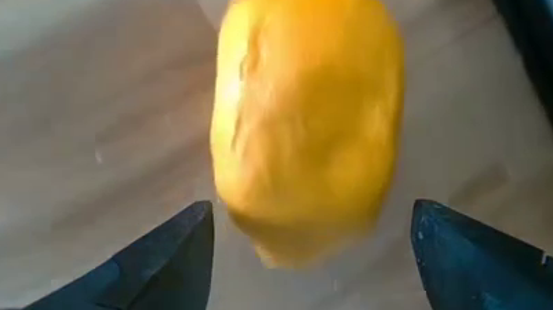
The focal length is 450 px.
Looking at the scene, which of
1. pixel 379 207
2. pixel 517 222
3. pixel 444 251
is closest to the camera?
pixel 444 251

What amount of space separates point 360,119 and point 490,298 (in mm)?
47

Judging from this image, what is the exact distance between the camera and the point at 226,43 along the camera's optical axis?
10.6cm

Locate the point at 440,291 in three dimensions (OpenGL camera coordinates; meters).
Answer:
(0.033, -0.028, -0.091)

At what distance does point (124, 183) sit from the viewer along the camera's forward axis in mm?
134

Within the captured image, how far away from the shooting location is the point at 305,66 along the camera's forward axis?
0.10 metres

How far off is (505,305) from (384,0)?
102mm

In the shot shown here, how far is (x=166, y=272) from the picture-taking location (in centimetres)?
7.0

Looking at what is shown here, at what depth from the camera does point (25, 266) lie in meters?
0.13

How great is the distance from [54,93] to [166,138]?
0.111 feet

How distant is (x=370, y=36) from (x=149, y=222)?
8.4 centimetres

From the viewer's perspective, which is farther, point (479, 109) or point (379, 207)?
point (479, 109)

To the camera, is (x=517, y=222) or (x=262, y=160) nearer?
(x=262, y=160)

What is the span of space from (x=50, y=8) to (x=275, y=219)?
0.290ft

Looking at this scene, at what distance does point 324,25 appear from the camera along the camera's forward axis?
0.10m

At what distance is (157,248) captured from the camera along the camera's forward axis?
7.7cm

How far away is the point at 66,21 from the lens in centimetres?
12.7

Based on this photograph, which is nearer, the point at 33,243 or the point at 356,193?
the point at 356,193

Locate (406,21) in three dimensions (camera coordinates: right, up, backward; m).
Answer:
(0.042, 0.043, -0.143)

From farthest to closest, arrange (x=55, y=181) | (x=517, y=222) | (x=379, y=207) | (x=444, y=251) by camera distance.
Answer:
(x=517, y=222) → (x=55, y=181) → (x=379, y=207) → (x=444, y=251)

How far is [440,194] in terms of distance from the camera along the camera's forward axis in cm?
15.1

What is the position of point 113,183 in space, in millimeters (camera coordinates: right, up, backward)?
(-48, -9, -134)

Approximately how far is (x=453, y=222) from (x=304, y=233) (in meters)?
0.03
